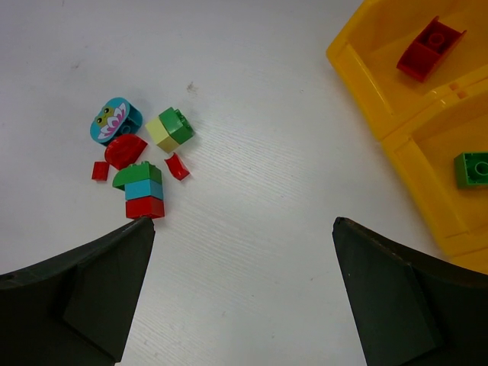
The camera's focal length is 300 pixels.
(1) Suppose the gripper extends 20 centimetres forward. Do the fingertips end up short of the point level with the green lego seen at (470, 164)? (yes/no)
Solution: no
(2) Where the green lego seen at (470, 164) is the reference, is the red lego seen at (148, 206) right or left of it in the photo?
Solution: left
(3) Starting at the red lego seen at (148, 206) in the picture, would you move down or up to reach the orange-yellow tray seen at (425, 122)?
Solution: up
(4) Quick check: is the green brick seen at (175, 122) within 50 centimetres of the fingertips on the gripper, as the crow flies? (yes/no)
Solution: yes
